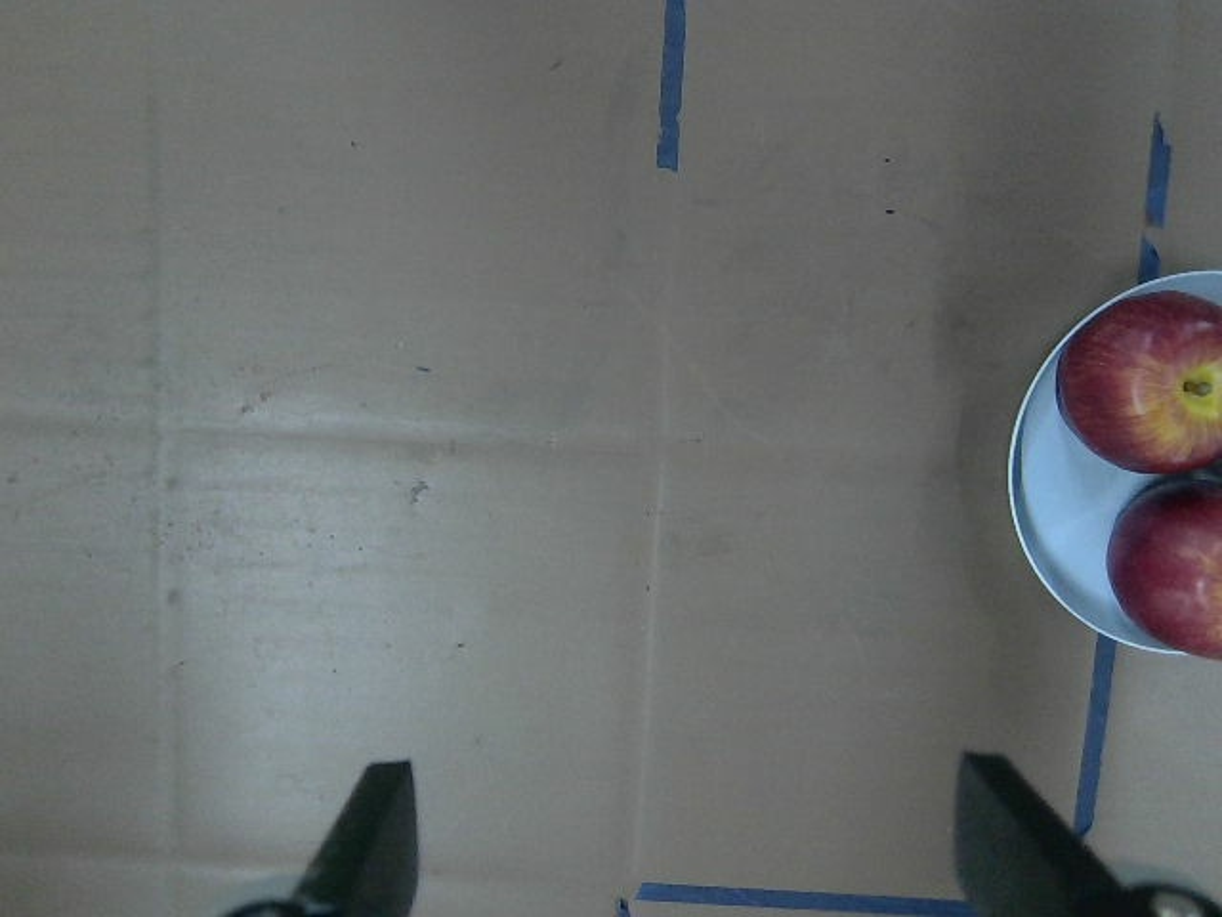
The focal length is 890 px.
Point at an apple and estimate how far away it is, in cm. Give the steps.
Location: (1138, 371)
Edge pixels: (1138, 295), (1138, 470)
Apparent size = 470 - 295 = 175 px
True size: about 7.6 cm
Depth = focal length * true size / apparent size = 890 * 7.6 / 175 = 38.7 cm
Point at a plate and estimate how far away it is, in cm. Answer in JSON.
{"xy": [1072, 495], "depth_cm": 43.1}
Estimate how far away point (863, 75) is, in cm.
42.2
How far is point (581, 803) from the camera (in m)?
0.464
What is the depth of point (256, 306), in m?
0.439
